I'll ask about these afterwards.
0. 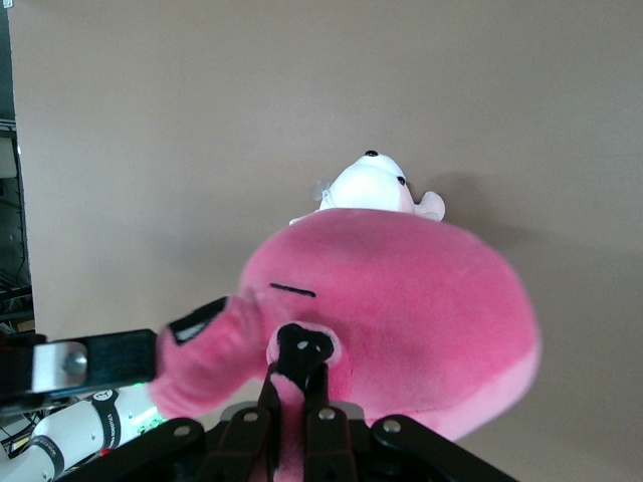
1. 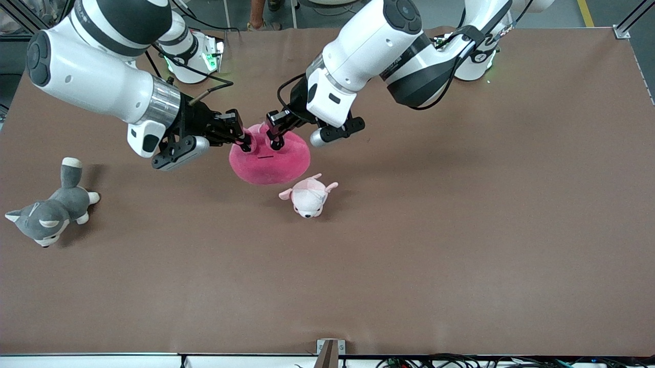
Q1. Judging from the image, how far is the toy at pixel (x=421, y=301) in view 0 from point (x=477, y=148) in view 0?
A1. 35.9 cm

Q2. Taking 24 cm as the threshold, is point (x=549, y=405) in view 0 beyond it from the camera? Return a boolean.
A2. True

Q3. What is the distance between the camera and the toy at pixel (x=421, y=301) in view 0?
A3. 18.9 cm

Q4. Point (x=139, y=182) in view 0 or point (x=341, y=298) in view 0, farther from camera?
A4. Point (x=139, y=182) in view 0

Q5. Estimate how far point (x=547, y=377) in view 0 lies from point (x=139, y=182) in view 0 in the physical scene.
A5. 85.5 cm

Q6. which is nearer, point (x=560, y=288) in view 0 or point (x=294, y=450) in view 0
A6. Point (x=294, y=450) in view 0

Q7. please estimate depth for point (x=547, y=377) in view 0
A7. 47.8 cm

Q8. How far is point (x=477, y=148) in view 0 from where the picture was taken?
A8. 48.3 cm

